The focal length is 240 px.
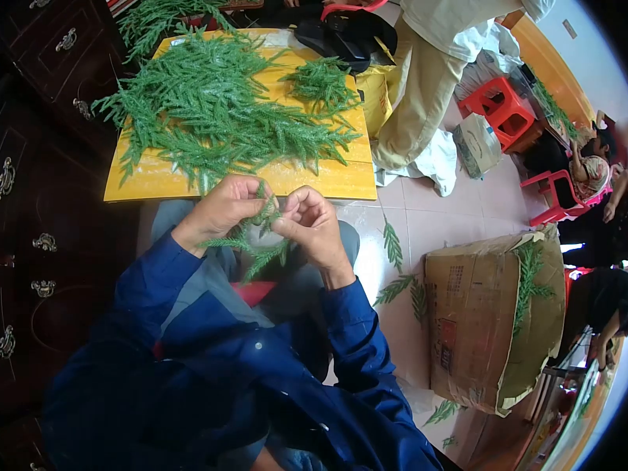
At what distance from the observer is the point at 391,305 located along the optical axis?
100.0 centimetres

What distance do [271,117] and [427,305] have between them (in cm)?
102.0

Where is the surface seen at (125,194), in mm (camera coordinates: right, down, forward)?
(-384, -86, 382)

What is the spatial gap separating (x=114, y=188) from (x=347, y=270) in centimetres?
49.5

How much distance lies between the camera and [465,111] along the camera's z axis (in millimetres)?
1309

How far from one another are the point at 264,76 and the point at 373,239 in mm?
769

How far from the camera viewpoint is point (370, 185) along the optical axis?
0.495 m

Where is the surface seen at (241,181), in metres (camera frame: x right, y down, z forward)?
(-0.096, -0.073, 0.308)

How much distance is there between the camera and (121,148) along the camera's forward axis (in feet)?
1.302

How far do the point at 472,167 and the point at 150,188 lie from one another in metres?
1.550

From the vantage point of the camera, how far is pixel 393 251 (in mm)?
1035

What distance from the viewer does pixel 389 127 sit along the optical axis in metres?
0.935

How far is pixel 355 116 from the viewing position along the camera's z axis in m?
0.523

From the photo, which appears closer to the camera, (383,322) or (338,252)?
(338,252)

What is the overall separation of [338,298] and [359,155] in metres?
0.310

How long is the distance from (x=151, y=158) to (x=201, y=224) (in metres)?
0.287

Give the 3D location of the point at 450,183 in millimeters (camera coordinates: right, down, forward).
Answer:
(738, -276, 1134)

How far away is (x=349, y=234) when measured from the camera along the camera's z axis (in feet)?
1.668

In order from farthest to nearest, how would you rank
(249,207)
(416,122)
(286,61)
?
(416,122), (286,61), (249,207)

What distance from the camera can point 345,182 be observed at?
0.483 meters

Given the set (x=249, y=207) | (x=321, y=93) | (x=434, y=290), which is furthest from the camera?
(x=434, y=290)

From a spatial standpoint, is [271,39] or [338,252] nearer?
[338,252]

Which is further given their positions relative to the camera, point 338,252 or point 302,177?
point 302,177
